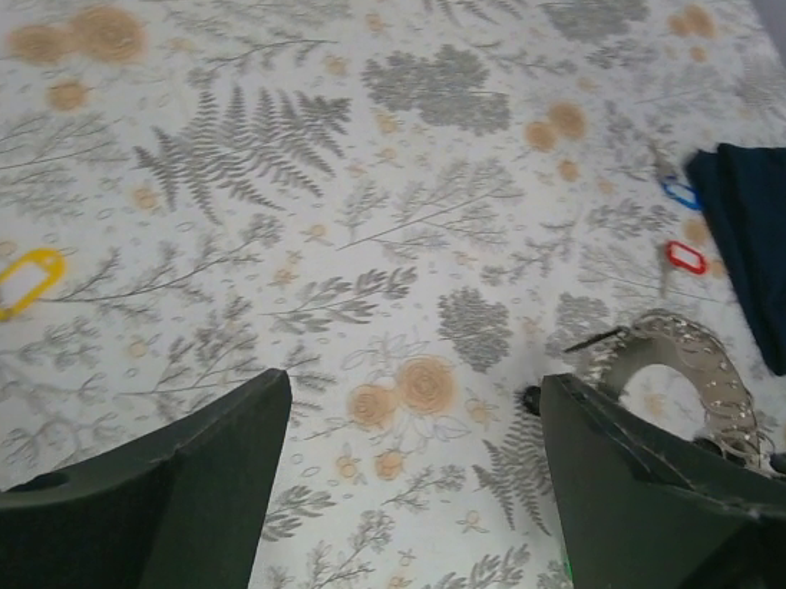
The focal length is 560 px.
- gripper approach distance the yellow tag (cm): 13.6
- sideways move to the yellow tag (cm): left 21.2
